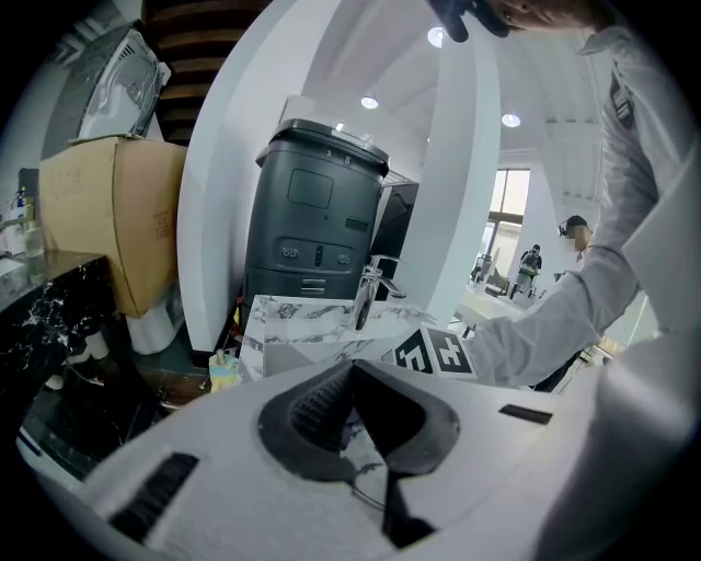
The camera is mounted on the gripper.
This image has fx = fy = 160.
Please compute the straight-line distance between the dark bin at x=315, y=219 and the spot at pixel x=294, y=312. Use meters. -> Somewhere around 0.396m.
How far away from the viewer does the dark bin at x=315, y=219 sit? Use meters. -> Roughly 0.599m from the viewpoint.
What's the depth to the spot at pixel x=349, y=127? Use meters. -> 3.734m.
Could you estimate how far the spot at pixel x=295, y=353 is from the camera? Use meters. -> It's about 0.285m away.
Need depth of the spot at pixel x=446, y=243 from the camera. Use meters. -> Maybe 0.503m.
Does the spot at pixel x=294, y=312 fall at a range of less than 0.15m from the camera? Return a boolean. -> False
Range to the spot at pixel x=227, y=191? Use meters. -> 0.531m from the camera.
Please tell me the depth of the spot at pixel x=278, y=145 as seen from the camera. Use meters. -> Depth: 0.473m.
